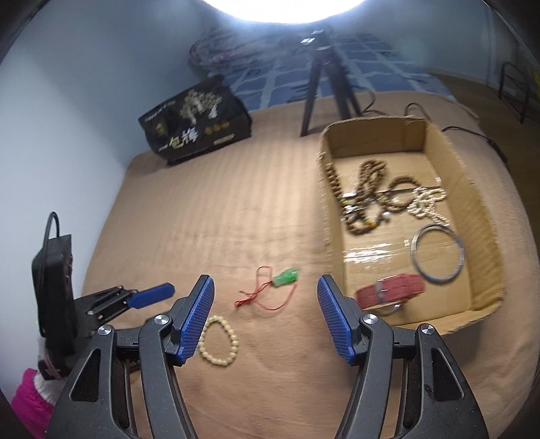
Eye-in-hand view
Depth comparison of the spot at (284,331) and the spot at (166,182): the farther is the spot at (166,182).
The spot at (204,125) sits 0.379 metres from the camera.
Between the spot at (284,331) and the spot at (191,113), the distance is 0.415 metres.
